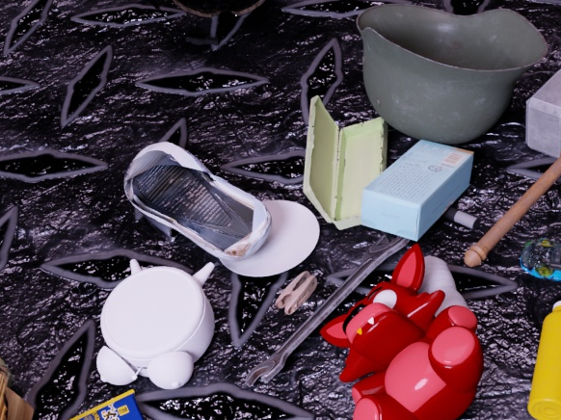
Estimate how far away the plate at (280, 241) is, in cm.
113.4
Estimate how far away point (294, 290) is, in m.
1.04
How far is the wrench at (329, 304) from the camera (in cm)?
102.4
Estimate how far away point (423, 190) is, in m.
1.05
